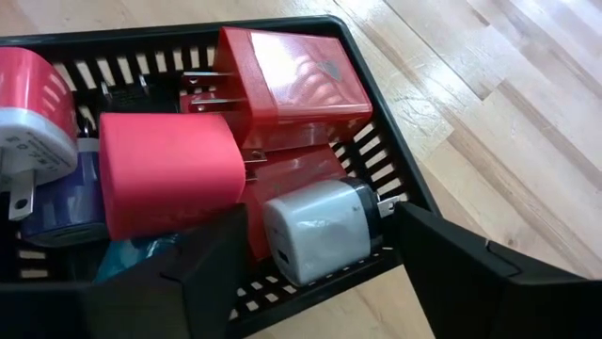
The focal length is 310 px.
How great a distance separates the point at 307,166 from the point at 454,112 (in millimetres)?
143

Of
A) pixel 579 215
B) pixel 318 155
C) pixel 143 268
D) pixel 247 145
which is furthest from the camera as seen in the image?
pixel 579 215

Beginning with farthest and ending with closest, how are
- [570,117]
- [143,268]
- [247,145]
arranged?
[570,117], [247,145], [143,268]

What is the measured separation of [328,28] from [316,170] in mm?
65

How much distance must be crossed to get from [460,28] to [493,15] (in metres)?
0.057

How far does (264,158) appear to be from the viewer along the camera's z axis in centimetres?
13.5

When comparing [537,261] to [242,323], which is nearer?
[537,261]

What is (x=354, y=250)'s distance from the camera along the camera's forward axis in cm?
10.5

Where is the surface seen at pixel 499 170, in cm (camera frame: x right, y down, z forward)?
(14.0, 0.1, 21.4)

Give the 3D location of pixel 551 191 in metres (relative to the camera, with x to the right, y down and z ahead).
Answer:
(0.184, 0.016, 0.223)

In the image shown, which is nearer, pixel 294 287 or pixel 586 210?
pixel 294 287

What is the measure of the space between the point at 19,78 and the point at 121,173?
1.72 inches

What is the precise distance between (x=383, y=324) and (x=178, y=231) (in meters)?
0.110

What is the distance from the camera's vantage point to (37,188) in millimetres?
107

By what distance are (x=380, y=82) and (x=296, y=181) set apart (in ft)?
0.389

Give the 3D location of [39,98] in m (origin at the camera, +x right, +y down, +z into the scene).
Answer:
(-0.080, -0.022, 0.092)

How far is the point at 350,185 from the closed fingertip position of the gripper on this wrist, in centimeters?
1.5

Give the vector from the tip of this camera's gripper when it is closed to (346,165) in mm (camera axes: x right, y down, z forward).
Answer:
(13, -21, 47)

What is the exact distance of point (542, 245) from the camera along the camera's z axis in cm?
20.1

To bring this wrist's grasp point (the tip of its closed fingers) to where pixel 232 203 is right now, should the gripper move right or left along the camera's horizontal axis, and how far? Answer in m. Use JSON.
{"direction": "left", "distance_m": 0.034}

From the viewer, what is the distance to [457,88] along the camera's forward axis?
23.5cm

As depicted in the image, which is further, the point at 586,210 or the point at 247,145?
the point at 586,210

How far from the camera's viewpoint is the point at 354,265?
110mm

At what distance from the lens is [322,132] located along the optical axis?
0.133 m

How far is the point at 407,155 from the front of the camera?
0.130 meters

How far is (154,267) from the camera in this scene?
6.4cm

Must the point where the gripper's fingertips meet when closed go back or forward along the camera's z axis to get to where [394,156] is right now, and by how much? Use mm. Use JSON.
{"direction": "forward", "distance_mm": 24}
